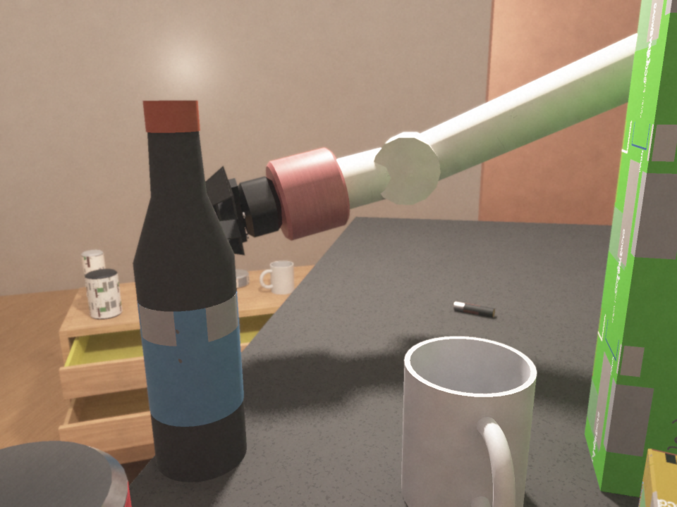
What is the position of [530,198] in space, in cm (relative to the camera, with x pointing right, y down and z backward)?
(64.4, -18.3, -182.1)

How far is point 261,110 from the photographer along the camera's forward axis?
117.92 inches

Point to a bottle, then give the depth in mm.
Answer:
(187, 307), 310 mm

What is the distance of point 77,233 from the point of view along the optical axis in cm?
288.4

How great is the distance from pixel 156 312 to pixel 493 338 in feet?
1.147

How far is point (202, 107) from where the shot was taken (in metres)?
2.901

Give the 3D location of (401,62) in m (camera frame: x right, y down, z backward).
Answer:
(0.366, -1.110, -3.151)

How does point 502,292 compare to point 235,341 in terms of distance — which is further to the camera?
point 502,292

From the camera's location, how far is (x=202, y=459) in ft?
1.109

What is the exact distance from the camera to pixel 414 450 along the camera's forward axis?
11.97 inches

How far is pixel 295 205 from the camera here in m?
0.443

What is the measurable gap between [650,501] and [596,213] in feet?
5.991

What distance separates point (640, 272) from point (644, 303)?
0.71 inches

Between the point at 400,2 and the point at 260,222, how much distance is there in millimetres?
2982

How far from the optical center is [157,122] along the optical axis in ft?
0.972

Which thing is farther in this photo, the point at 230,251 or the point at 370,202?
the point at 370,202

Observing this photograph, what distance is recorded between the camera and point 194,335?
31.5cm

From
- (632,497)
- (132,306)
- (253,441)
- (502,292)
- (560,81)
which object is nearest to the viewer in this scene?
(632,497)
